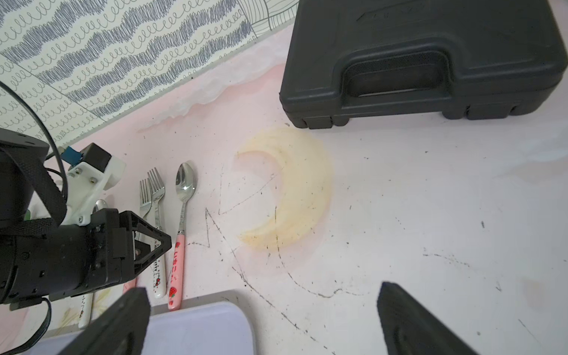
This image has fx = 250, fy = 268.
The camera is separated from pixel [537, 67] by 20.4 centimetres.
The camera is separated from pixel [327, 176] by 29.6 centimetres.
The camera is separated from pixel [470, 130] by 26.2 centimetres.
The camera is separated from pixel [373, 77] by 27.7 centimetres.
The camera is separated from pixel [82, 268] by 22.7 centimetres.
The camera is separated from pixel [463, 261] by 22.7 centimetres.
